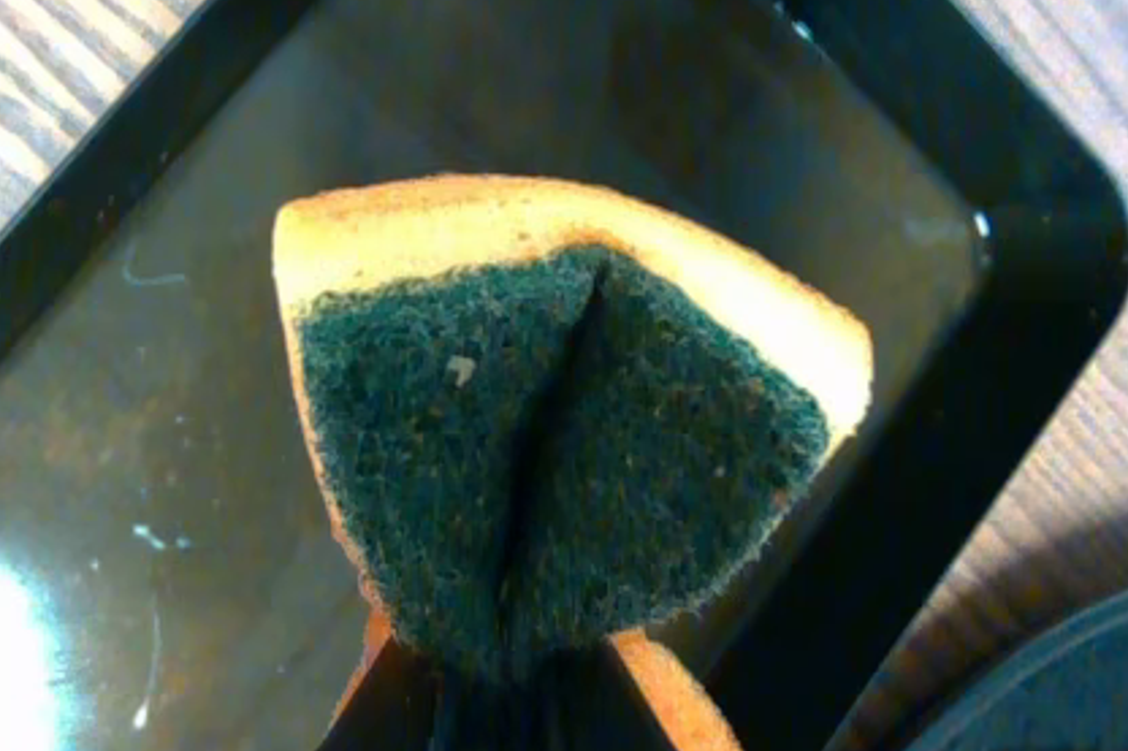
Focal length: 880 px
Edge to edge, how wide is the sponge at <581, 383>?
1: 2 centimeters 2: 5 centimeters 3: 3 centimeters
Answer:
2: 5 centimeters
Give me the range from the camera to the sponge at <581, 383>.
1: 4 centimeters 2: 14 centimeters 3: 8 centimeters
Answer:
3: 8 centimeters
